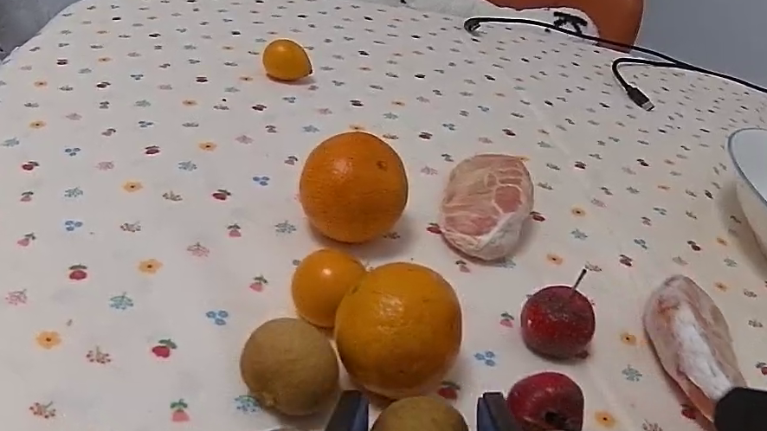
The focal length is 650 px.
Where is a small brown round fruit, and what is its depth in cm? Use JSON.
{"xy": [286, 358], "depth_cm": 16.5}
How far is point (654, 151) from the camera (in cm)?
40.4
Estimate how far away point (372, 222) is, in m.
0.235
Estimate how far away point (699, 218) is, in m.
0.337
